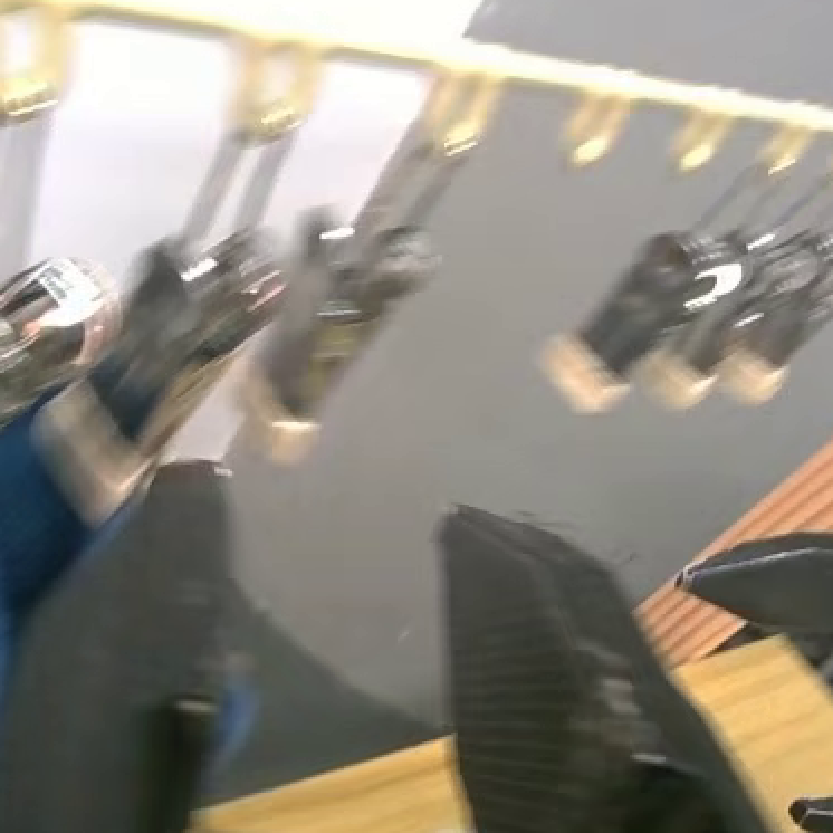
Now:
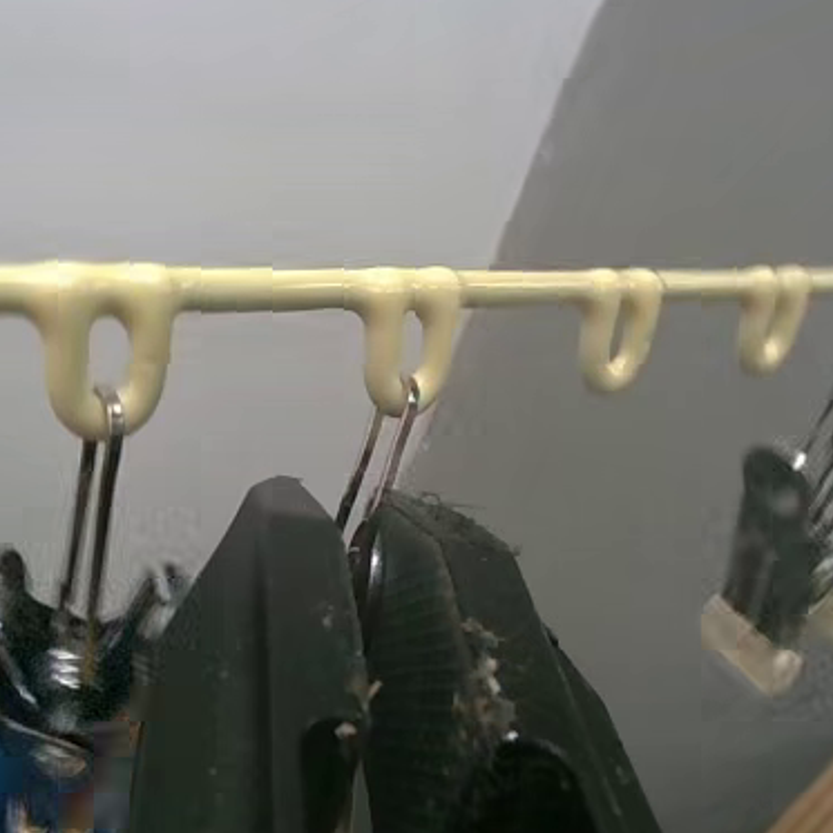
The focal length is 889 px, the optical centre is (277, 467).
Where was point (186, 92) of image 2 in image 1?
out of view
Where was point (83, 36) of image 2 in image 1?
out of view
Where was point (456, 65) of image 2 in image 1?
out of view
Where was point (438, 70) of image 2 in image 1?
out of view
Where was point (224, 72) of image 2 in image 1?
out of view
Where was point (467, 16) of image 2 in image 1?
out of view
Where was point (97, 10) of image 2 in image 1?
out of view
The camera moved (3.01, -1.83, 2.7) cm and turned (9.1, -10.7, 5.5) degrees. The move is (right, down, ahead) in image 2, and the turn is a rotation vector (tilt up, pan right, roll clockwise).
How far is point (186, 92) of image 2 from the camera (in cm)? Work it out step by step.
In image 1: out of view, so can't triangulate
Estimated depth ≈ 64.0 cm
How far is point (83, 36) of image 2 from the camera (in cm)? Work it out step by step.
In image 1: out of view, so can't triangulate
Estimated depth ≈ 58.8 cm
